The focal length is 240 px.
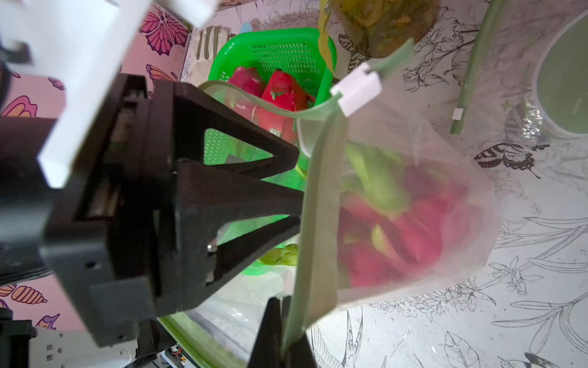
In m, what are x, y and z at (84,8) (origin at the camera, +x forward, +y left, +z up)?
(0.061, 0.057, 0.045)

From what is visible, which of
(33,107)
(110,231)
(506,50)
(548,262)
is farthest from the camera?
(33,107)

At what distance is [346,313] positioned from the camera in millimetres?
392

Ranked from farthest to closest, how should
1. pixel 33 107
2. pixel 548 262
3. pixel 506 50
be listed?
1. pixel 33 107
2. pixel 506 50
3. pixel 548 262

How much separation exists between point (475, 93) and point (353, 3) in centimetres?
20.3

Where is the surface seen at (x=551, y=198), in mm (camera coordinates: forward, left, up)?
(300, -298, -15)

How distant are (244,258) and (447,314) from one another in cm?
33.3

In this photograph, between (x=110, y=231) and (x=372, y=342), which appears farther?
(x=372, y=342)

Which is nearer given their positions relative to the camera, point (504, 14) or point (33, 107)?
point (504, 14)

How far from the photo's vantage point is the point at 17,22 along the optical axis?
62mm

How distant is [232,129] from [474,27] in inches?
16.21

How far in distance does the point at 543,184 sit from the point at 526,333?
6.36 inches

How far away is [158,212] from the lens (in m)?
0.084

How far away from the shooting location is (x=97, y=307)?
73 millimetres

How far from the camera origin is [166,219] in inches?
3.31

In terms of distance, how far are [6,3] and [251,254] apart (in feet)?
0.372

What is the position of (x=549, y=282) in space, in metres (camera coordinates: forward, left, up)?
(0.293, -0.286, -0.103)

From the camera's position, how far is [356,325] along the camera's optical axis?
384mm

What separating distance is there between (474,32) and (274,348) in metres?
0.459

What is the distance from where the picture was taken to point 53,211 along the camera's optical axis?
6.1 centimetres

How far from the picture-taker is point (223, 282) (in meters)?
0.113

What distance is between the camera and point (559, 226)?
0.965 feet

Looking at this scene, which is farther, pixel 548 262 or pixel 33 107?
pixel 33 107
